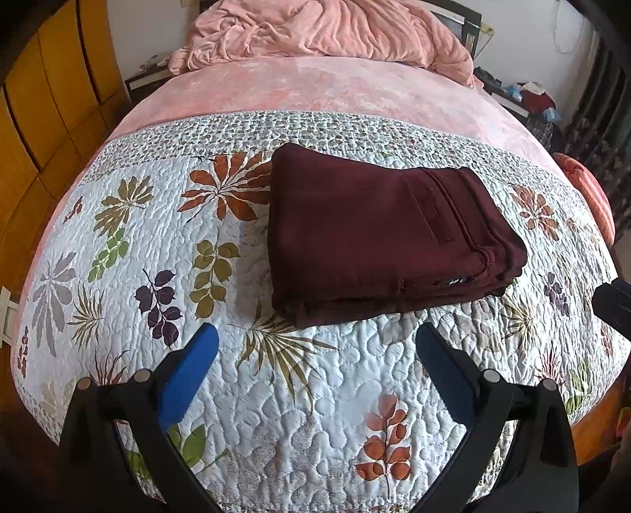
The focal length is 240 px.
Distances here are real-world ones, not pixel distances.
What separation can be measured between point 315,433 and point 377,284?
0.150 m

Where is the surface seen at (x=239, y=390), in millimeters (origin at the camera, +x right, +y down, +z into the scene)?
(-74, 124, 199)

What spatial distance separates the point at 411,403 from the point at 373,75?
3.054 ft

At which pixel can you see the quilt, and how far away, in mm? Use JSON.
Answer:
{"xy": [276, 395], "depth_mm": 200}

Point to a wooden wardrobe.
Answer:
[43,118]

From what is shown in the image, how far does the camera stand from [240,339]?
0.223 m

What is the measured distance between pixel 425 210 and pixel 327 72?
69.8 centimetres

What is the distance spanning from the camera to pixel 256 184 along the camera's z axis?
328mm

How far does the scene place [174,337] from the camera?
0.215 m

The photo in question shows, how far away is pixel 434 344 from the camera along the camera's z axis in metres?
0.098

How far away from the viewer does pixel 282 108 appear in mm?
465

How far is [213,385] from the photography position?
198 mm

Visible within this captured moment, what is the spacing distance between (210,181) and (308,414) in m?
0.331

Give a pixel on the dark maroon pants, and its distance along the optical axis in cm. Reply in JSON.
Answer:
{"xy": [387, 237], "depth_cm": 22.5}

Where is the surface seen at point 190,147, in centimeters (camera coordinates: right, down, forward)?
(-23.8, -21.1, 37.4)

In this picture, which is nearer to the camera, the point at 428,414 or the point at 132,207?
the point at 428,414

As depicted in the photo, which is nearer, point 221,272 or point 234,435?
point 234,435

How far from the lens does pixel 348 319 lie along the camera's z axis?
0.234m

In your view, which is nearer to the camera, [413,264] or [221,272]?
[413,264]

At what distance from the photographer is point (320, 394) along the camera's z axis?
0.668ft
